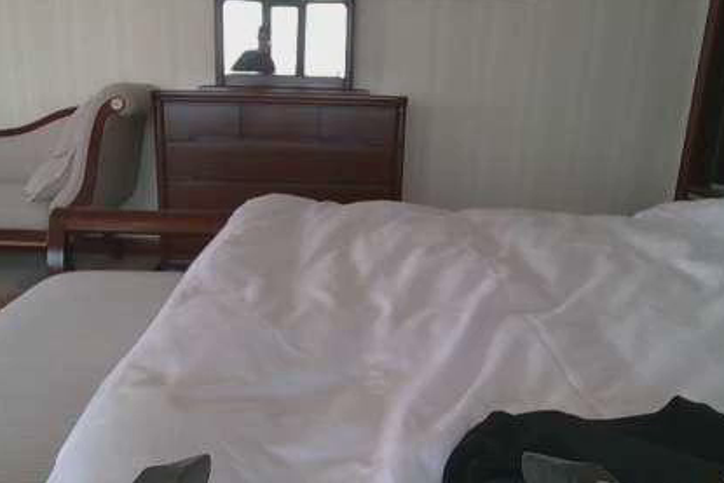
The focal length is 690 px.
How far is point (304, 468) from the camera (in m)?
0.537
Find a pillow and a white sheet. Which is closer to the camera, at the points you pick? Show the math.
Pillow: pixel (46, 180), depth ≈ 303.0 cm
White sheet: pixel (334, 344), depth ≈ 79.7 cm
Compare the depths: 79.7 < 303.0
Closer to the camera: white sheet
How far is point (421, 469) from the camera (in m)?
0.523
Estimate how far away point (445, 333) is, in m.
0.827
